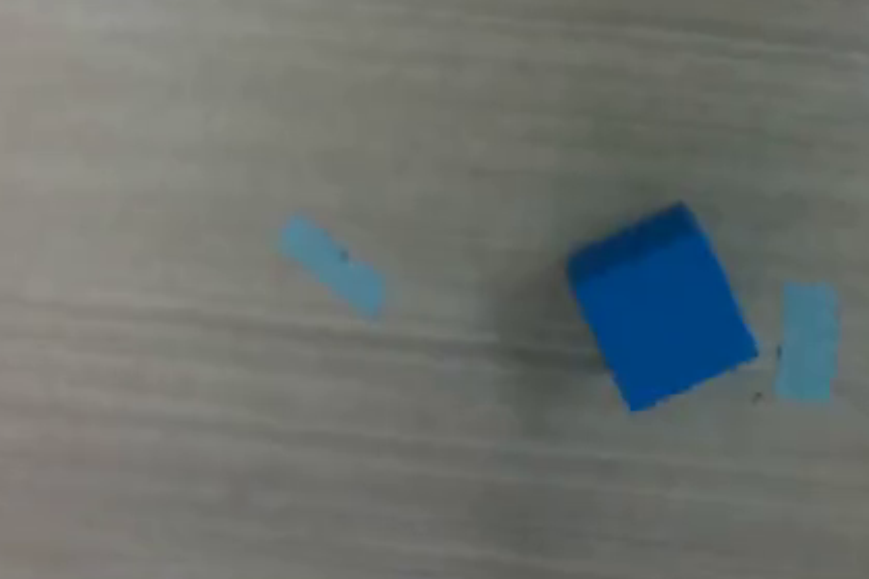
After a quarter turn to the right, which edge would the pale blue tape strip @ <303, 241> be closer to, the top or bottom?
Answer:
Top
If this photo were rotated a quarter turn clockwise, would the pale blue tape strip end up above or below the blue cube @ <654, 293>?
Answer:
Above
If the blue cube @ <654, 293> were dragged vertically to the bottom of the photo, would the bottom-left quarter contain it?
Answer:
No
